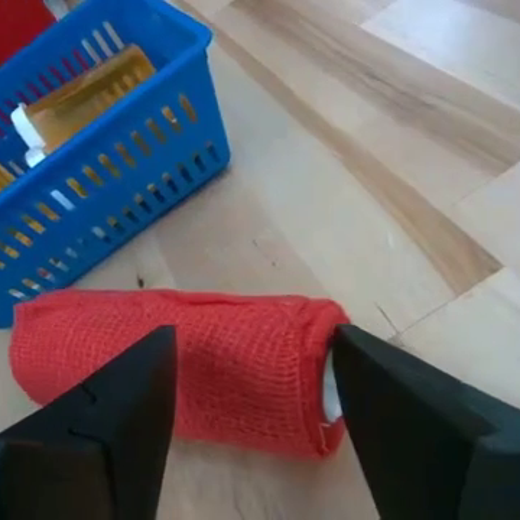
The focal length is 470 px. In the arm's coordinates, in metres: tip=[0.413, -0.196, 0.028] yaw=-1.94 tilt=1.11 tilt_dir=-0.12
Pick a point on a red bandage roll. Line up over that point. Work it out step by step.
Red bandage roll: at (252, 338)
Spot straight below the gripper: (262, 346)
Gap right in the picture ≈ -0.002 m
Gap up in the picture ≈ 0.002 m
Picture right, in the arm's axes = (cos(yaw), sin(yaw)) = (cos(-1.94), sin(-1.94)) = (-0.361, -0.933)
Picture up, in the arm's axes = (-sin(yaw), cos(yaw)) = (0.933, -0.361)
Move = gap right · picture right + gap up · picture up = -0.002 · (-0.361, -0.933) + 0.002 · (0.933, -0.361) = (0.003, 0.001) m
Target = tip + move = (0.413, -0.196) + (0.003, 0.001) = (0.416, -0.195) m
Distance to move = √(0.003² + 0.001²) = 0.003 m
Lined up already (within 0.02 m)? 0.003 < 0.02, so yes
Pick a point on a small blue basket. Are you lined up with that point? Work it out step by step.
Small blue basket: at (15, 253)
Spot straight below the gripper: (262, 346)
Gap right in the picture ≈ -0.094 m
Gap up in the picture ≈ 0.060 m
Picture right, in the arm's axes = (cos(yaw), sin(yaw)) = (cos(-1.94), sin(-1.94)) = (-0.361, -0.933)
Picture up, in the arm's axes = (-sin(yaw), cos(yaw)) = (0.933, -0.361)
Move = gap right · picture right + gap up · picture up = -0.094 · (-0.361, -0.933) + 0.060 · (0.933, -0.361) = (0.090, 0.066) m
Target = tip + move = (0.413, -0.196) + (0.090, 0.066) = (0.503, -0.130) m
Distance to move = √(0.090² + 0.066²) = 0.112 m
Lined up (within 0.02 m)? 0.112 ≥ 0.02, so no
